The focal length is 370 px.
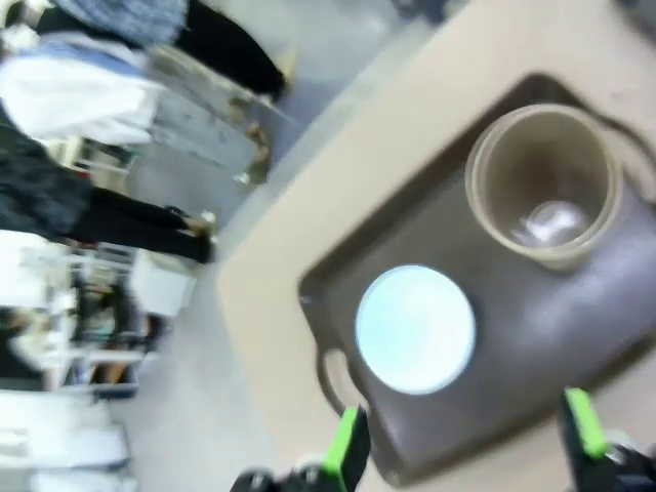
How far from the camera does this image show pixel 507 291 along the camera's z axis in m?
0.32

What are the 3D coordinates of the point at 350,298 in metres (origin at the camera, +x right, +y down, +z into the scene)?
(0.031, 0.046, 0.384)

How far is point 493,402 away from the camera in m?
0.32

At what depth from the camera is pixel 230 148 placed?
1491mm

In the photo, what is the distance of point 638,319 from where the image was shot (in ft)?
0.93

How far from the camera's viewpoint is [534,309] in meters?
0.32

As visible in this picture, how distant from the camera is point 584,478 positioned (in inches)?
2.49

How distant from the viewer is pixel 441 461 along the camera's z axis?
0.33 m

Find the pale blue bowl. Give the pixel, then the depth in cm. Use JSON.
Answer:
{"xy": [415, 328], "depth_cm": 34.7}

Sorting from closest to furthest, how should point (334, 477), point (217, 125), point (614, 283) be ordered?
point (334, 477)
point (614, 283)
point (217, 125)

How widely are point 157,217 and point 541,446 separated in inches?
65.54

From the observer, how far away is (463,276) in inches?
13.17

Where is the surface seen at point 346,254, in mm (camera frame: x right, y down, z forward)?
(29, 1, 393)

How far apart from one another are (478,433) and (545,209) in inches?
9.15

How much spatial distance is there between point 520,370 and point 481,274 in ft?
0.34

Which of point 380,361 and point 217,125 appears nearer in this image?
point 380,361

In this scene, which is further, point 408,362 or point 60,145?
point 60,145

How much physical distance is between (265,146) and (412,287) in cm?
142.4
